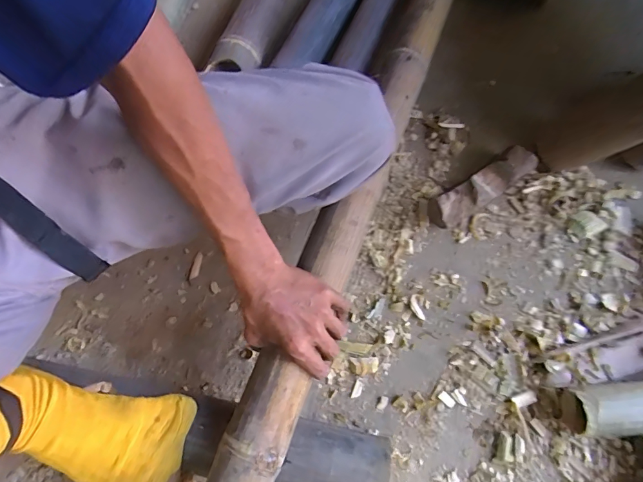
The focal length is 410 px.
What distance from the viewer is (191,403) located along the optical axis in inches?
16.62

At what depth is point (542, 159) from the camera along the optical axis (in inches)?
22.45

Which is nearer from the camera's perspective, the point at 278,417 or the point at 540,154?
the point at 278,417

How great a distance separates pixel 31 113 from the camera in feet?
1.077

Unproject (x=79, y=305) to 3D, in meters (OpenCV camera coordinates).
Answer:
(-0.314, 0.083, 0.533)

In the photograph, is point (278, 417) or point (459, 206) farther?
point (459, 206)

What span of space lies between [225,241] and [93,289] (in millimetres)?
300

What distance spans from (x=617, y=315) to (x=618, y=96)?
0.885 feet

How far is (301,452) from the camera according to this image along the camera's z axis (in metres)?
0.418

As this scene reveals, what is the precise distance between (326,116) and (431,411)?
0.365 meters

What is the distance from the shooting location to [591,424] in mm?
449

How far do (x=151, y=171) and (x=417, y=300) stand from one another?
1.169 ft

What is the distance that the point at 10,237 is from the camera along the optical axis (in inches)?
12.84

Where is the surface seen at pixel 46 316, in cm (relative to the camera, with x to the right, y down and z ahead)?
(-25.9, 7.1, 38.7)

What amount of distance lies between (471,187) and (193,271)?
0.390 metres

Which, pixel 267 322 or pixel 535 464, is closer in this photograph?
pixel 267 322

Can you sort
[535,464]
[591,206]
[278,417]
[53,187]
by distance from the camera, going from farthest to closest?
[591,206], [535,464], [278,417], [53,187]

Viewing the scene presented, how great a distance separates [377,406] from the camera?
1.638ft

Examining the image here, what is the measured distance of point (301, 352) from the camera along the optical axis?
1.271 ft

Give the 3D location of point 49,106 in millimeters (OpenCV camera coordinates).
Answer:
(-220, -109, 332)

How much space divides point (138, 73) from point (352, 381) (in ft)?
1.327

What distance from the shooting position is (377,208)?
581 millimetres

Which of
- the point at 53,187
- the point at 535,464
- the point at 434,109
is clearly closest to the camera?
the point at 53,187
